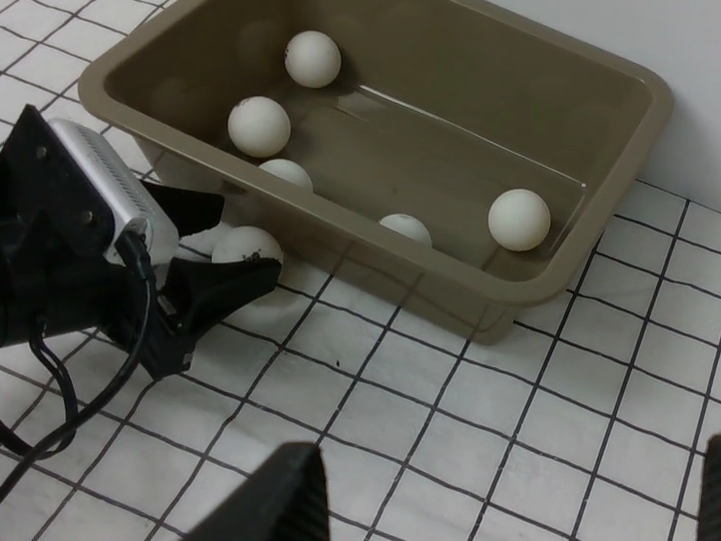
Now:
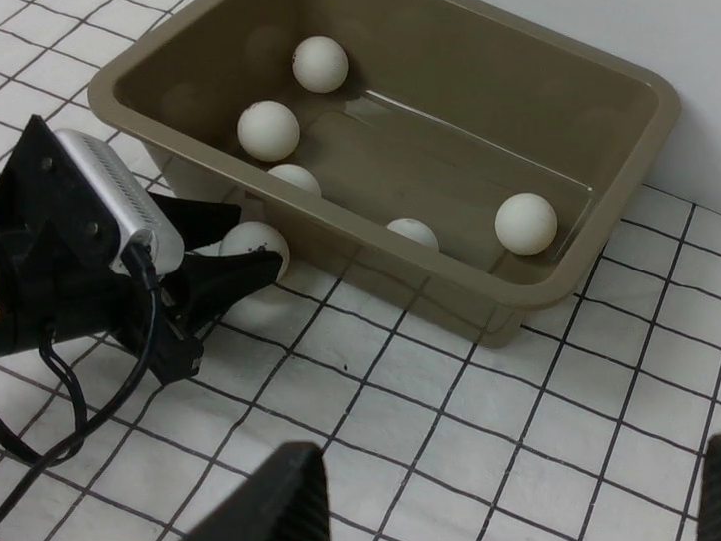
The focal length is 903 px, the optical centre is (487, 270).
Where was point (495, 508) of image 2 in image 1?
[488, 504]
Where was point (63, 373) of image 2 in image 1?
[54, 367]
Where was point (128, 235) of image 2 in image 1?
[123, 223]
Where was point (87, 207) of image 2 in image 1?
[81, 196]
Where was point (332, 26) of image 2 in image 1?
[325, 21]
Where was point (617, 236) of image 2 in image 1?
[610, 232]
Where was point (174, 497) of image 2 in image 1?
[166, 493]
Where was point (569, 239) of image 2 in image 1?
[562, 235]
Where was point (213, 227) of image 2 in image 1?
[202, 213]
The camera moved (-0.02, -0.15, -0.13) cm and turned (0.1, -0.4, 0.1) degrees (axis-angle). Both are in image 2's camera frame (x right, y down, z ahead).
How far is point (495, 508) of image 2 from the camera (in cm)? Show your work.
Match in image 1: (488, 504)
Lens distortion: small
Without the rotation = (488, 504) rotated by (-0.1, 0.4, -0.1) degrees = (495, 506)
Parallax in y = 506 - 508 = -2 px, too small to triangulate
Depth ~ 49.1 cm
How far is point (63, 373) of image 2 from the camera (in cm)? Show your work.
Match in image 1: (54, 367)
Lens distortion: small
Without the rotation = (54, 367) rotated by (-0.1, 0.4, -0.1) degrees = (62, 369)
Parallax in y = 369 - 373 = -4 px, too small to triangulate
Depth ~ 50.4 cm
